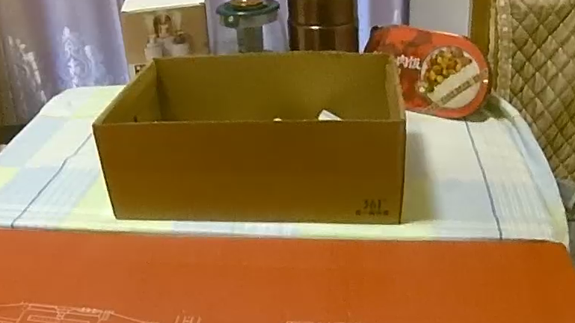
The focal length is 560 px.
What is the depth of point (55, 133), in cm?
85.6
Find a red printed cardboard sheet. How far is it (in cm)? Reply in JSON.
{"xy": [250, 308], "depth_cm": 51.6}
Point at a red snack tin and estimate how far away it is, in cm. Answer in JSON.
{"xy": [448, 72], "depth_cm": 78.2}
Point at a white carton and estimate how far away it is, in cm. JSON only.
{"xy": [164, 13], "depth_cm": 78.2}
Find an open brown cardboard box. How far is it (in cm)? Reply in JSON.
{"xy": [253, 170], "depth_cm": 58.2}
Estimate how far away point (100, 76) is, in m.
1.846
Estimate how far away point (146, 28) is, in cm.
79.3
